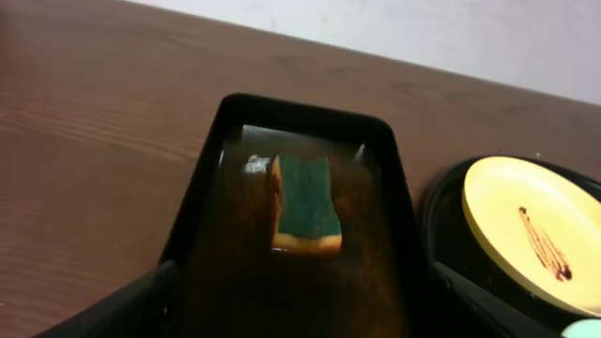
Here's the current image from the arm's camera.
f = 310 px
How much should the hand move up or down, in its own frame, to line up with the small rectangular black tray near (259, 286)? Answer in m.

0.109 metres down

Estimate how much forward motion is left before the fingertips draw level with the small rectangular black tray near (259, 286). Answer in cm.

roughly 9.7 centimetres

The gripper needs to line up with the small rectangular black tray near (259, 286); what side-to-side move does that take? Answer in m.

0.032 metres to the left

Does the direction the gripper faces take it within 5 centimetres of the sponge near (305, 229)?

no

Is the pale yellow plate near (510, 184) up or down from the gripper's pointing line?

down

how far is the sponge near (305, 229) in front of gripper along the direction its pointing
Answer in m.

roughly 0.126 metres

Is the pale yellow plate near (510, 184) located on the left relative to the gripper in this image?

no

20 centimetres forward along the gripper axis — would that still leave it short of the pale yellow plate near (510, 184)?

yes

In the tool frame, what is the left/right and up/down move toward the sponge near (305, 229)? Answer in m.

0.003 metres to the right and 0.077 metres down

